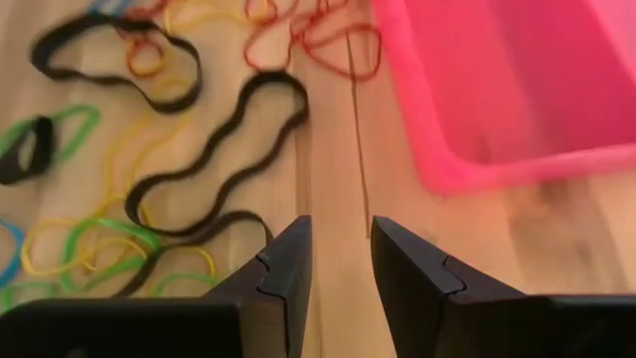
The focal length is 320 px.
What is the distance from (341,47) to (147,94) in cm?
15.5

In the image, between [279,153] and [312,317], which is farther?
[279,153]

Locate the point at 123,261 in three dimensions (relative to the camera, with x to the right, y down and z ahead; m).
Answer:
(-0.124, 0.053, 0.206)

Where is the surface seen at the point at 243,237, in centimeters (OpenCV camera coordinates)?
(-4.7, 3.8, 20.7)

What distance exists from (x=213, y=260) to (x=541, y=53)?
0.909 ft

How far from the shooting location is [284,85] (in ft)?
0.802

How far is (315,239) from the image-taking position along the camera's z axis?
0.204 m

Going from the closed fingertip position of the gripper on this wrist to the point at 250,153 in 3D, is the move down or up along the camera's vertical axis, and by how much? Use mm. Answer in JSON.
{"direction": "up", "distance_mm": 36}

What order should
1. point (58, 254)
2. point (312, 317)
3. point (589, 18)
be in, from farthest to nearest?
point (589, 18)
point (58, 254)
point (312, 317)

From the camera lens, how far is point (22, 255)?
0.693ft

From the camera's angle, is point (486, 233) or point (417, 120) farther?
point (417, 120)

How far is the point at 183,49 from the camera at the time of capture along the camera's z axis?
10.34 inches

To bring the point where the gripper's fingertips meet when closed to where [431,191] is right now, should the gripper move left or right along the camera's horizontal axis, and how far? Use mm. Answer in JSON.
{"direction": "right", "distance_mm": 64}

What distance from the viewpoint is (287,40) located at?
10.19 inches

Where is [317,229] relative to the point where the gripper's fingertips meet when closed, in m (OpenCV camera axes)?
(-0.010, 0.014, 0.097)

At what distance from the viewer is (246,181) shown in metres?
0.220

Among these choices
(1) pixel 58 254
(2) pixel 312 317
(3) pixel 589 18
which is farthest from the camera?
(3) pixel 589 18

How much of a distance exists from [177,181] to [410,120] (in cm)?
16.8

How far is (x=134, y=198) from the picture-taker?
21.9 cm

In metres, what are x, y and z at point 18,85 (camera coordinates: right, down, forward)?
(-0.244, -0.076, 0.261)

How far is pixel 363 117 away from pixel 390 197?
0.200ft

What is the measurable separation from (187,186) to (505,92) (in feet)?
0.767

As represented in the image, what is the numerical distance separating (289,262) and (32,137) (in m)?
0.273

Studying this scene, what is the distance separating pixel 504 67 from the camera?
0.781ft

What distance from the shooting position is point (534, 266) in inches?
7.47

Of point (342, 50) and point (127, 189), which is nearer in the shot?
point (127, 189)

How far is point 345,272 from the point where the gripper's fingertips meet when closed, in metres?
0.095
